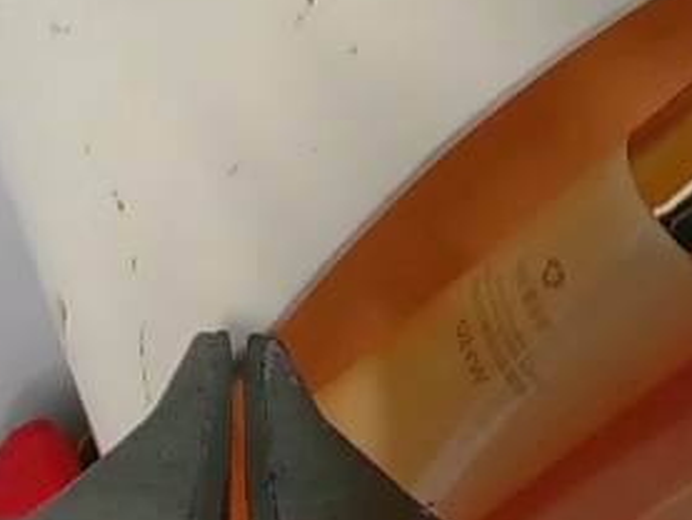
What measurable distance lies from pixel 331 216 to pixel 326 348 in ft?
0.157

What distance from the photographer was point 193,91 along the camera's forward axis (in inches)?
6.19

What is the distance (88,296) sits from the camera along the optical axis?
17.7 cm

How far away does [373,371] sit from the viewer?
0.177m

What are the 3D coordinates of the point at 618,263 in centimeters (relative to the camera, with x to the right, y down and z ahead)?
(4.0, 0.0, 15.0)

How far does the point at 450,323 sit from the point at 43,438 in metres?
0.252

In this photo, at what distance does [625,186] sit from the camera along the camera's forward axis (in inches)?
5.84

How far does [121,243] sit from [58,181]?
0.090 ft

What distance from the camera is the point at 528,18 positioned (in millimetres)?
127

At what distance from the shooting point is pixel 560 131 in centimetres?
15.9

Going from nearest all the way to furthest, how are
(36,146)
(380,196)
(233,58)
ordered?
(380,196), (233,58), (36,146)

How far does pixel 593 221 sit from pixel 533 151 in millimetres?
16

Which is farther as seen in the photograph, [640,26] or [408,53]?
[640,26]

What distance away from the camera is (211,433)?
0.103 metres

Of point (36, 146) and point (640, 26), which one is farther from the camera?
point (36, 146)

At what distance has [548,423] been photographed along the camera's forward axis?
164 millimetres

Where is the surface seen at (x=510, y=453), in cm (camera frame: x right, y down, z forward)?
(2.7, 3.2, 16.7)

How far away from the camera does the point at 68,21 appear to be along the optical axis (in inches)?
7.28

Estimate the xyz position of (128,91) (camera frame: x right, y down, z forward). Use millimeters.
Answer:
(-38, -30, 168)

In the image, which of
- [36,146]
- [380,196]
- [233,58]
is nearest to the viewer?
[380,196]
